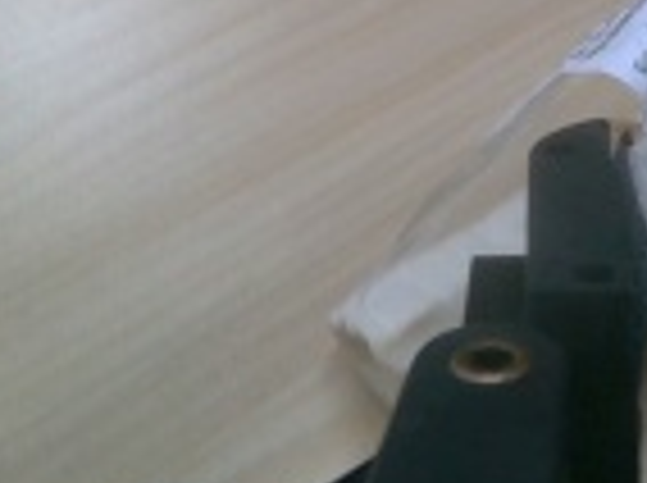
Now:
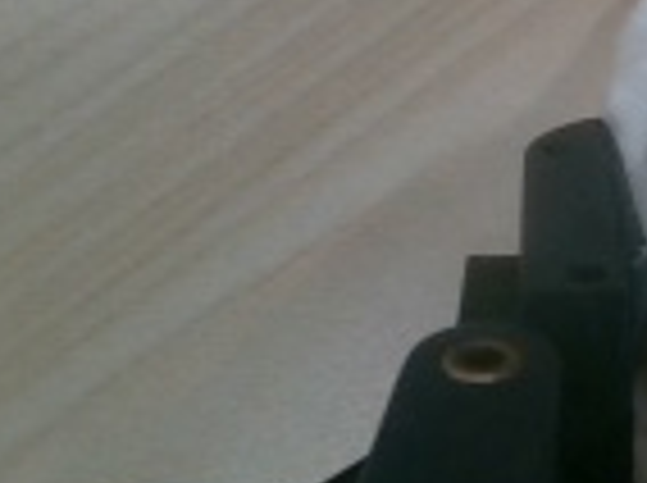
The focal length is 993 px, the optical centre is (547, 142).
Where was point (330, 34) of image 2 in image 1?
[292, 323]
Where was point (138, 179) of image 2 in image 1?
[168, 411]
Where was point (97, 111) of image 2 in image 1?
[146, 367]
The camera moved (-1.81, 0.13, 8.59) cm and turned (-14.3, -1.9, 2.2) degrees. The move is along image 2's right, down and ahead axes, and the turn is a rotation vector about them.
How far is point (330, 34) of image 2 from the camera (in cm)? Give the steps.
Match in image 1: (292, 323)
Lens distortion: small
With the camera's turn undone = (292, 323) rotated by (14.3, 1.9, -2.2) degrees = (333, 81)
Parallax in y = 81 - 34 = 47 px
Pixels from centre = 81 - 142 = -61 px
Depth = (focal length · move down - pixels from centre · move ahead) / parallax = (993 · 0.13 - (-61) · 8.59) / 47 = (129.09 - (-523.99)) / 47 = 653.08 / 47 = 13.9 cm
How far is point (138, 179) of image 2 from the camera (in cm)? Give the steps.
Match in image 1: (168, 411)
Lens distortion: small
With the camera's turn undone = (168, 411) rotated by (14.3, 1.9, -2.2) degrees = (224, 168)
Parallax in x = 224 - 138 = 86 px
Pixels from centre = 224 - 547 = -323 px
Depth = (focal length · move right - pixels from centre · move ahead) / parallax = (993 · (-1.81) - (-323) · 8.59) / 86 = (-1797.33 - (-2774.57)) / 86 = 977.24 / 86 = 11.4 cm
